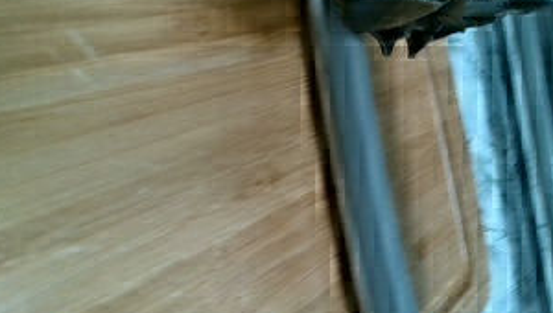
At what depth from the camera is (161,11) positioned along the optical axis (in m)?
0.144

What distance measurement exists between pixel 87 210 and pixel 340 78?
0.086 metres

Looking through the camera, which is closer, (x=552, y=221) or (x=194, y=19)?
(x=194, y=19)

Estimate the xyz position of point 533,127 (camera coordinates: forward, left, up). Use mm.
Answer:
(320, -147, 16)

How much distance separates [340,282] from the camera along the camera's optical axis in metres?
0.180

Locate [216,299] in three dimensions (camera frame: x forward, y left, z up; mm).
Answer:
(145, 15, -36)

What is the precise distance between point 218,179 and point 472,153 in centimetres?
19.3

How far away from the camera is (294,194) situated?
170mm

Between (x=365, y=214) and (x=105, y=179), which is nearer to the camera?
(x=105, y=179)

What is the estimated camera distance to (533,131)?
0.321 metres

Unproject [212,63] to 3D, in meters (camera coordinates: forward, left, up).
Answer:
(0.154, 0.017, 0.025)

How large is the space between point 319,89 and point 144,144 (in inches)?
2.65

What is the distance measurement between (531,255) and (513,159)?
0.189ft

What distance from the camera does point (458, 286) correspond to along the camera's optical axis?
233mm

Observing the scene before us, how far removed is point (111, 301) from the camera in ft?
0.412

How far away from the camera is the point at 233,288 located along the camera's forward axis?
0.149 m

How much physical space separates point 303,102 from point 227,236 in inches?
2.04

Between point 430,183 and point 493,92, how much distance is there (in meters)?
0.129

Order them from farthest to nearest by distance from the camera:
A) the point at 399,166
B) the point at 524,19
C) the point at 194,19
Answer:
the point at 524,19
the point at 399,166
the point at 194,19

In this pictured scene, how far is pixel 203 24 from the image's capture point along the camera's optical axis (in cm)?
15.3

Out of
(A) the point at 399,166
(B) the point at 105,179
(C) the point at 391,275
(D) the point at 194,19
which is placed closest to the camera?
(B) the point at 105,179

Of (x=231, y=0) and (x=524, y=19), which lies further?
(x=524, y=19)

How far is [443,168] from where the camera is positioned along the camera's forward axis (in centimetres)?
23.6
